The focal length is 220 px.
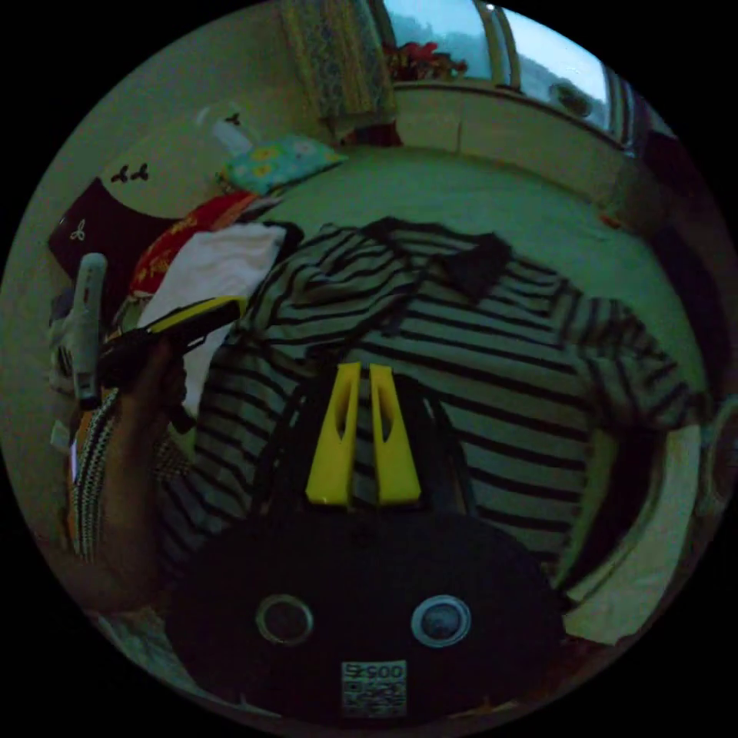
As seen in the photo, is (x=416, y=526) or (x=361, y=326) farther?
(x=361, y=326)

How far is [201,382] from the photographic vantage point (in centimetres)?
29.2

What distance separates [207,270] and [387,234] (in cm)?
37.9

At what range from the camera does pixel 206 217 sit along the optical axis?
0.52m

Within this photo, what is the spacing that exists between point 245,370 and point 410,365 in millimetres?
241

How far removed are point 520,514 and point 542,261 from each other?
43.4 cm

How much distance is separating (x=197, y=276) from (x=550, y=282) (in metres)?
0.69

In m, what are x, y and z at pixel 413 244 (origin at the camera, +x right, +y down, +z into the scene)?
(0.080, -0.238, 0.347)

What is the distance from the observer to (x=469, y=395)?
23.2 centimetres

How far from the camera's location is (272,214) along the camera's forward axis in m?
0.58

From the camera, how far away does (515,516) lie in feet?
0.55

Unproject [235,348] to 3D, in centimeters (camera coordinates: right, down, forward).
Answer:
(-22.0, -4.4, 30.9)

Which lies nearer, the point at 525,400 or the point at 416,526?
the point at 416,526

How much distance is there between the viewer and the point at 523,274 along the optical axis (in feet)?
0.95

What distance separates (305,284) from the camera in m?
0.32

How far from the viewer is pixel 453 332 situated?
0.27 meters

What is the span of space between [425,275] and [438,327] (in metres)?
0.10

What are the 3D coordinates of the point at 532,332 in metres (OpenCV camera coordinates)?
(0.223, -0.059, 0.244)

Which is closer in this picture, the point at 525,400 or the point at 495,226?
the point at 525,400

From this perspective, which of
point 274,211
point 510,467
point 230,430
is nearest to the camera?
point 510,467

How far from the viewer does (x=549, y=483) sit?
0.567ft

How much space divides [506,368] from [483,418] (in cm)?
6.8

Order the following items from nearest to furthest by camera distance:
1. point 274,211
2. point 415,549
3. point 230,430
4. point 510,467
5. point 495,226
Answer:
point 415,549 → point 510,467 → point 230,430 → point 495,226 → point 274,211
